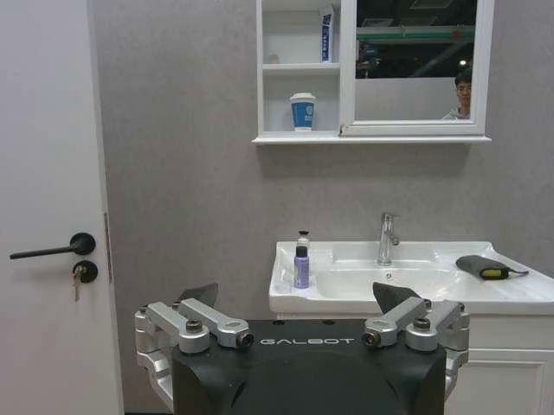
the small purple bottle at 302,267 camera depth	1.003 meters
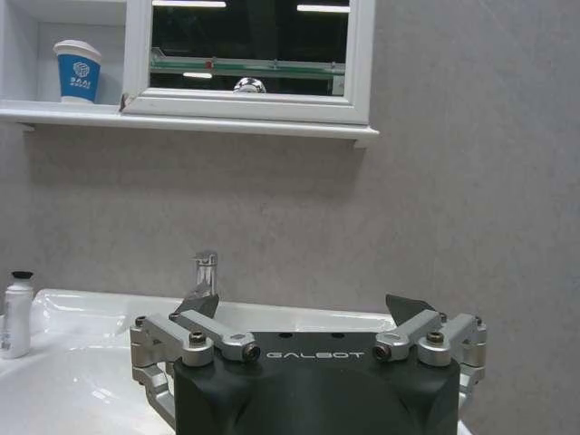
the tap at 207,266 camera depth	0.715 meters
